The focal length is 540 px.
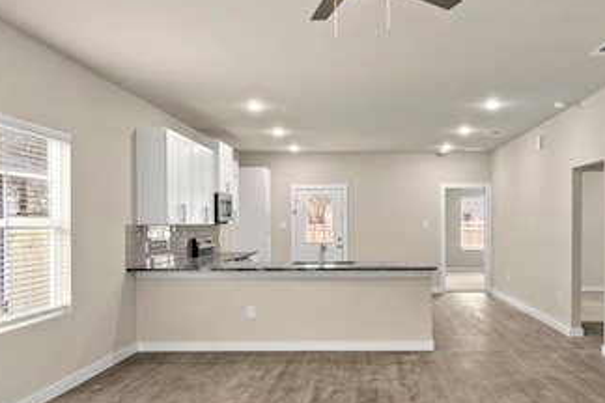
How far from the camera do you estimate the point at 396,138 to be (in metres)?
8.10

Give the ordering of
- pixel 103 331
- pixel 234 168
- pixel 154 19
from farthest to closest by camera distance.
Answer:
1. pixel 234 168
2. pixel 103 331
3. pixel 154 19

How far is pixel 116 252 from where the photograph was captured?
17.2ft

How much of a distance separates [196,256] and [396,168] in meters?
4.29

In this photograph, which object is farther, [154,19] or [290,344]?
[290,344]

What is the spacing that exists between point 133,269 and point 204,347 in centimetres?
107

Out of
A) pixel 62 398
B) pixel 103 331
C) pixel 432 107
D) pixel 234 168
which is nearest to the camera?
pixel 62 398

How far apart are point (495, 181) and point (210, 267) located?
5.66 metres

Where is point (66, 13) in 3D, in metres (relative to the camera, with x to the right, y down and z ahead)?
(-1.41, -1.13, 3.50)

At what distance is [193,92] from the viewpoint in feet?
17.9

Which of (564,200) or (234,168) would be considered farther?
(234,168)

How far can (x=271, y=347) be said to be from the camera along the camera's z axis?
18.2 feet

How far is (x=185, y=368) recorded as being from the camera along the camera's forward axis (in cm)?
496

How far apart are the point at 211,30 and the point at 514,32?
2.04 metres

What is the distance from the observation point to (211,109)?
20.4ft

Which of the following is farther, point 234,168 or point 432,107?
point 234,168

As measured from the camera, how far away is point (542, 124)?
22.0 ft

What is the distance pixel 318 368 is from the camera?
4796mm

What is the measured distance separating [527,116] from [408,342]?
3153 mm

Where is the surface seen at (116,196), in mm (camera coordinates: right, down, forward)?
(-1713, -31, 5270)

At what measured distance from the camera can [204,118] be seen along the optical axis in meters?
6.84

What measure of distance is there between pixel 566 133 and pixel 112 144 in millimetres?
4835

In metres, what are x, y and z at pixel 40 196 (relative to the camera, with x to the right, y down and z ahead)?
(-1.91, -0.02, 4.21)
